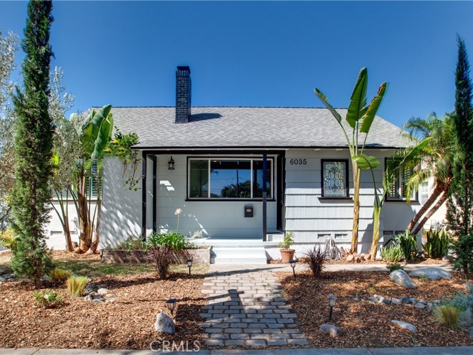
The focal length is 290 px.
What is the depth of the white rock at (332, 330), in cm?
384.0
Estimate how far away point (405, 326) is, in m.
3.934
